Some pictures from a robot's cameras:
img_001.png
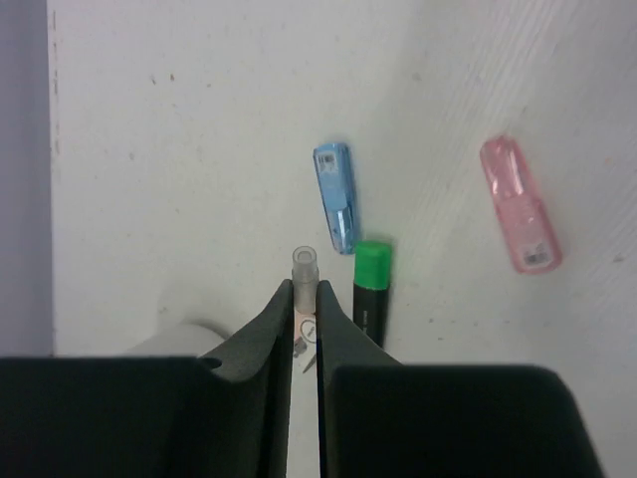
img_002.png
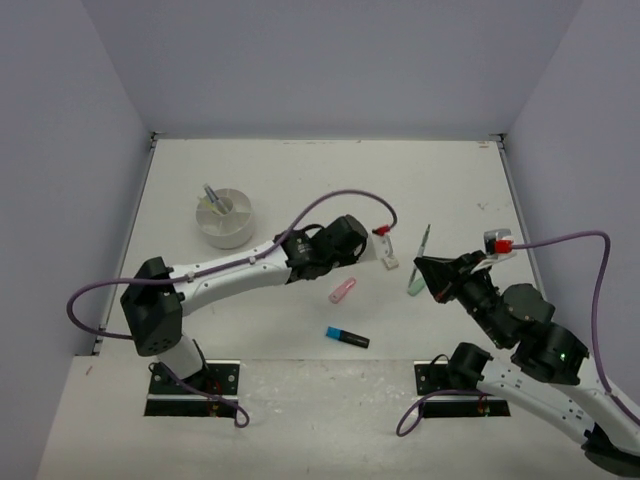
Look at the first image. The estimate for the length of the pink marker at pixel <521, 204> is 9 centimetres.
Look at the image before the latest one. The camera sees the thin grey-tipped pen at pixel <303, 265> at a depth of 14 centimetres.
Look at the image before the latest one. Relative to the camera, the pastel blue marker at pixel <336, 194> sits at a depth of 29 centimetres.
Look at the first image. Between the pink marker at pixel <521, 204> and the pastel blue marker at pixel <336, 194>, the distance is 12 centimetres.
